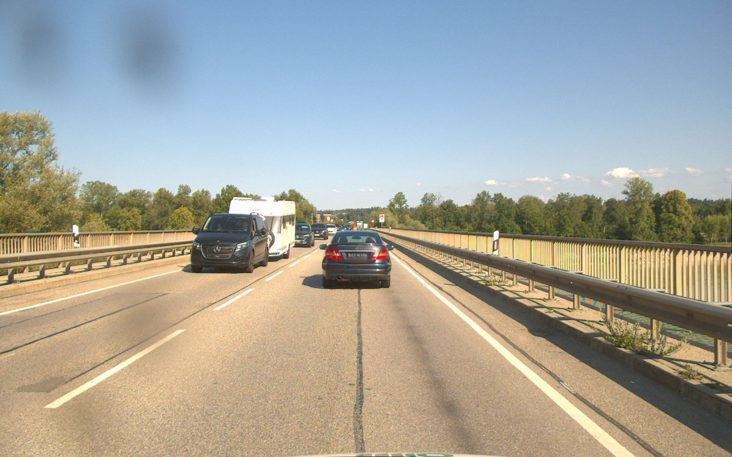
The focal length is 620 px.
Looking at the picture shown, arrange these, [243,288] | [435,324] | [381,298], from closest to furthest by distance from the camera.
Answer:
[435,324] → [381,298] → [243,288]

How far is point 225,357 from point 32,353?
2.30m

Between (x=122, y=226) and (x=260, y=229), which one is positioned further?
(x=122, y=226)

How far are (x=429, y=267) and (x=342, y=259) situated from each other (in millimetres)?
7833

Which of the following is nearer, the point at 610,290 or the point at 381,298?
the point at 610,290

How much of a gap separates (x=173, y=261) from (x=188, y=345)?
1647cm

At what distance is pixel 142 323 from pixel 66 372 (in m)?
3.11

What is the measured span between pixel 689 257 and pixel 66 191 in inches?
787

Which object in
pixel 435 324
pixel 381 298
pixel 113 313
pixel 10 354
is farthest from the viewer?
pixel 381 298

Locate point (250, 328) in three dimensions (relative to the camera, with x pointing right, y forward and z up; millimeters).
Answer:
(-1746, 8857, -1419)

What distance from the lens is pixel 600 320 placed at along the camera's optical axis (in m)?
8.46

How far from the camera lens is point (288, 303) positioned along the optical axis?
11.7 m

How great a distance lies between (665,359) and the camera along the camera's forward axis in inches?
241

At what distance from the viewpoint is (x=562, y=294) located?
37.3 ft

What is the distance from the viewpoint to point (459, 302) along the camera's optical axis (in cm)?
1177

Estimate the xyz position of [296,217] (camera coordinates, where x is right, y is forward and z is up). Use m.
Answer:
(-3.93, 31.77, 0.37)

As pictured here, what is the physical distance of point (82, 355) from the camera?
7089 mm

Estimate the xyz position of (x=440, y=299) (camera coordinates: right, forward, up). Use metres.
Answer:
(1.34, 12.11, -1.41)

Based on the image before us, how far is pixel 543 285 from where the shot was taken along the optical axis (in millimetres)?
12925

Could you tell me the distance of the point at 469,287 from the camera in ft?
48.0

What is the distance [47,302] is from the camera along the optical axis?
11768 millimetres

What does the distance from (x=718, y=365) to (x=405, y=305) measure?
19.8 feet

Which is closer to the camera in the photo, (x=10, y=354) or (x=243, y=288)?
(x=10, y=354)
